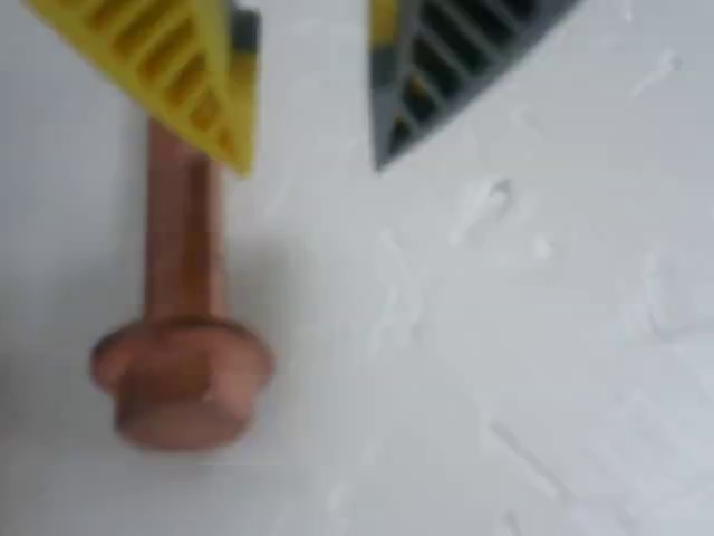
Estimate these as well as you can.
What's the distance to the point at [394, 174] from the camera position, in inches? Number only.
5.3
